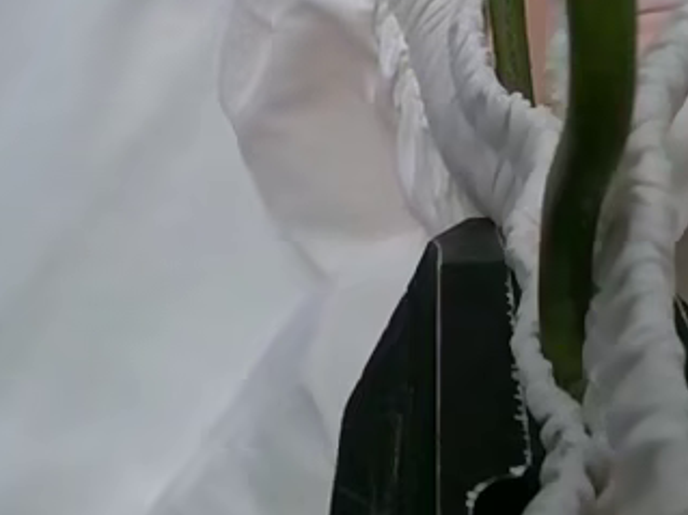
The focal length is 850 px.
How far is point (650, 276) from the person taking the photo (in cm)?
6.3

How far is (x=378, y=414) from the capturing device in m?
0.066

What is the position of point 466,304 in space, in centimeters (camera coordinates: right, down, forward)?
(1.0, 0.4, 7.0)

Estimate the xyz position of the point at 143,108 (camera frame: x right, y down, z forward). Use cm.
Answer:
(-4.3, -3.3, 19.1)

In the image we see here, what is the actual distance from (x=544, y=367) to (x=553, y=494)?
0.010 metres

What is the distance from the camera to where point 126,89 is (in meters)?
0.193

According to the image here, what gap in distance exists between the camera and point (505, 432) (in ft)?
0.203

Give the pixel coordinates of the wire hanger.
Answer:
[589,14]

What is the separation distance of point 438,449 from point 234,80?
12.3 cm

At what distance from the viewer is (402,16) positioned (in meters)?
0.114

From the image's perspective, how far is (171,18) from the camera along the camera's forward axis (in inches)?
7.55

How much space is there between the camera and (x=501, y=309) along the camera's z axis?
0.069 meters

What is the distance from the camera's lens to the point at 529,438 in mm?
61

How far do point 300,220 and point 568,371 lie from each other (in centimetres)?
10.6
